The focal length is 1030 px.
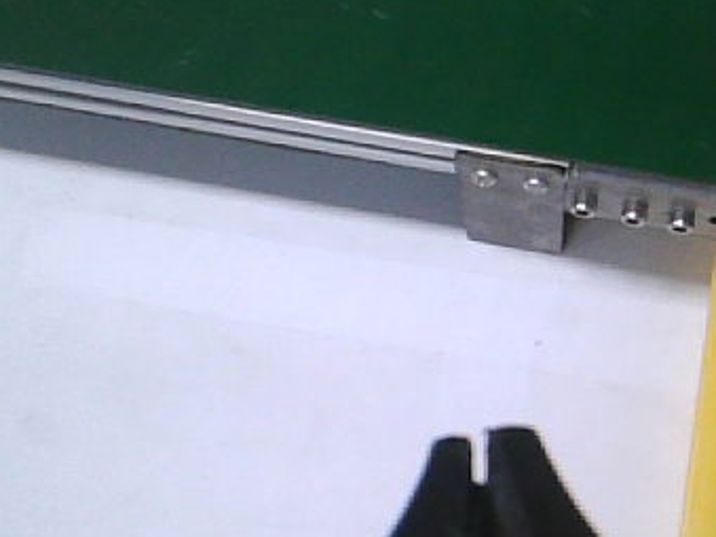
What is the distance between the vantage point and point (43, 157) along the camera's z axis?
40.4 cm

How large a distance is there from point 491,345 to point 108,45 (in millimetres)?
154

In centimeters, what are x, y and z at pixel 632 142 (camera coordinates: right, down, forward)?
(7.7, -3.6, 28.5)

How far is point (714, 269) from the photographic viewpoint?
12.47 inches

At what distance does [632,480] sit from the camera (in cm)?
32.6

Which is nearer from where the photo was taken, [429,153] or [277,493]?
[429,153]

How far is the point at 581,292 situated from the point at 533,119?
0.080m

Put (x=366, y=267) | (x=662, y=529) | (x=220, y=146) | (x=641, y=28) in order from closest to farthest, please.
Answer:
(x=641, y=28) < (x=662, y=529) < (x=366, y=267) < (x=220, y=146)

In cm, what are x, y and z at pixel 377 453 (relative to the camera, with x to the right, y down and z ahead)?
(0.7, 6.1, 34.5)

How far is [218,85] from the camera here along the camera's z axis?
1.036 feet

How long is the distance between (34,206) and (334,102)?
0.472ft

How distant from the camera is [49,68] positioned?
328 millimetres

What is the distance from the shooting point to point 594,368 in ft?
1.115

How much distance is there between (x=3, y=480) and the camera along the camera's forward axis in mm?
364

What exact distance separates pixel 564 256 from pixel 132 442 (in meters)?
0.158

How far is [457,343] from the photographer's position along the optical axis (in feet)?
1.154

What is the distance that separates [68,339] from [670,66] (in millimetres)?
224

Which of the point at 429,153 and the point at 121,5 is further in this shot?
the point at 121,5

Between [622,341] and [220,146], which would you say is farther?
[220,146]

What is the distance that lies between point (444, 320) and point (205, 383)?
8.4 cm

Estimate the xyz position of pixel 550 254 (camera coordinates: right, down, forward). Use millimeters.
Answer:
(67, -5, 355)

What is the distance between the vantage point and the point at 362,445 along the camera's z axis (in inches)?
13.64

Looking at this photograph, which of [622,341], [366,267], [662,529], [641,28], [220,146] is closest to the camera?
[641,28]
